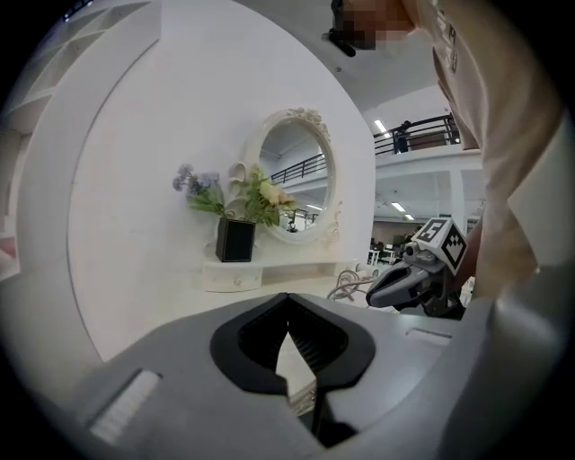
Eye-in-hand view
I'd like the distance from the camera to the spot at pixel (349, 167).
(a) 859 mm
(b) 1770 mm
(a) 859 mm
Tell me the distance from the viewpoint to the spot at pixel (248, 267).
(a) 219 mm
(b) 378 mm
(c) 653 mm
(b) 378 mm
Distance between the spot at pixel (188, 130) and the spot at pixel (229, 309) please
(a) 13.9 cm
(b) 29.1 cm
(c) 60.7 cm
(c) 60.7 cm
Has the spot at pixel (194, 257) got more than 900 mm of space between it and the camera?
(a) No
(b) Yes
(a) No
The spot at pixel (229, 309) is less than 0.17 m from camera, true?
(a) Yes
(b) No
(a) Yes
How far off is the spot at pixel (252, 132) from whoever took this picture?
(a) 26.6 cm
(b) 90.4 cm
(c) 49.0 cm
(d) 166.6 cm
(c) 49.0 cm
